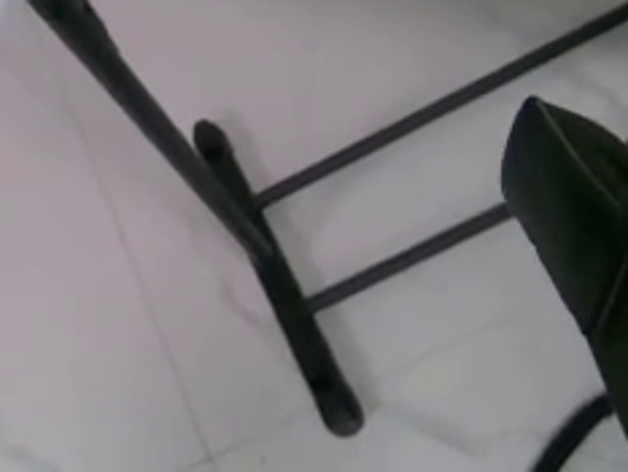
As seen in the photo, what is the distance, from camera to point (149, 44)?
3.901 ft

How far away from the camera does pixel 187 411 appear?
3.279 ft

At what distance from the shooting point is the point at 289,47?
3.763ft

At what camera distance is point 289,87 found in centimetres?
112.5

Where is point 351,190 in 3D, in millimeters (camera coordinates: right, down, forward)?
(39, -54, 1059)

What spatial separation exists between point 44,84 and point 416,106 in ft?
1.687

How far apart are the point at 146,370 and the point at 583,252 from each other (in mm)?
917

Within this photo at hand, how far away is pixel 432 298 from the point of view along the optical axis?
3.270 feet

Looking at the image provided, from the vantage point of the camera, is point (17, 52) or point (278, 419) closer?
point (278, 419)

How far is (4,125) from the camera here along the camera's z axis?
1192 millimetres

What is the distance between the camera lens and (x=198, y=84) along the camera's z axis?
115.1 centimetres

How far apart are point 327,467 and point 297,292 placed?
185mm

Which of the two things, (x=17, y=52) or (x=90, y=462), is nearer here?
(x=90, y=462)

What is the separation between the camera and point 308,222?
105.4cm

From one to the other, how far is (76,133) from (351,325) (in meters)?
0.456

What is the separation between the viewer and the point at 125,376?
3.370ft

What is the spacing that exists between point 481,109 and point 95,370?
542 millimetres

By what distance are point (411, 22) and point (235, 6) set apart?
0.235 metres

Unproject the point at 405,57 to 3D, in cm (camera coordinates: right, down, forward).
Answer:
(10.7, -21.7, 110.6)

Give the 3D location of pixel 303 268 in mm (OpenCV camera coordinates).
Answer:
(-16, 36, 1036)
